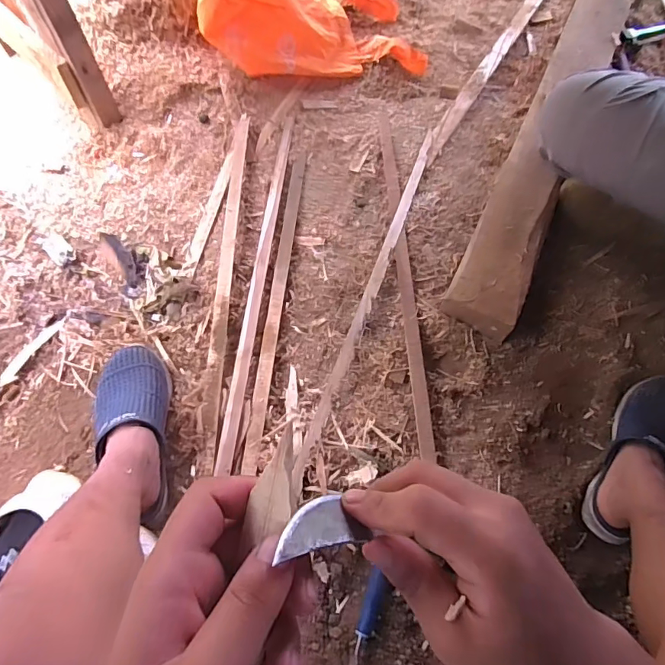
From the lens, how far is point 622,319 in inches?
31.20

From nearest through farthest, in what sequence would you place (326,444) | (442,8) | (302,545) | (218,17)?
(302,545), (326,444), (218,17), (442,8)

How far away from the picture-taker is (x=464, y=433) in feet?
2.351

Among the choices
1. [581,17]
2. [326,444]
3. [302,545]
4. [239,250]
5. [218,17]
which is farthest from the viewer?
[581,17]

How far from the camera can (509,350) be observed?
2.525 ft

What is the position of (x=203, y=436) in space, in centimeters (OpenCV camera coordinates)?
(-18.8, 15.4, 70.6)

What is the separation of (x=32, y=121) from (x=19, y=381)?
70.2 centimetres

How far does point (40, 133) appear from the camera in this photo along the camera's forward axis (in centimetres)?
108.4

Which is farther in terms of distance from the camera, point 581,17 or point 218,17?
point 581,17

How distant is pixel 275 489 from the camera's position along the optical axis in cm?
20.7

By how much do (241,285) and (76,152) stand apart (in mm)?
495

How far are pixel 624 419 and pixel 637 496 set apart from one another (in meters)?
0.179

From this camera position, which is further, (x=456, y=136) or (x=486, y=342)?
(x=456, y=136)

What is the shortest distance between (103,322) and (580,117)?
85.3 centimetres

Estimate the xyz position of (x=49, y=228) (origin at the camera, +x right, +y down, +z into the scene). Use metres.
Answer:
(-0.532, -0.197, 0.917)

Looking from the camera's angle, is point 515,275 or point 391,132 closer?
point 515,275

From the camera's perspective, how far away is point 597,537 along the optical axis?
0.643 metres

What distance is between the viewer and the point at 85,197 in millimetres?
946

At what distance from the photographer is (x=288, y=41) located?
1027mm

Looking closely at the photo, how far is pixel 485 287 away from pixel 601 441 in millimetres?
303

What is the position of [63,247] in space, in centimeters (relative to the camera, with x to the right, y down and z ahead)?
(-48.6, -15.5, 88.0)

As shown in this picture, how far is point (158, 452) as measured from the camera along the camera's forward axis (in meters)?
0.652

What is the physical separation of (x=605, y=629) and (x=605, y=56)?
1.192 meters
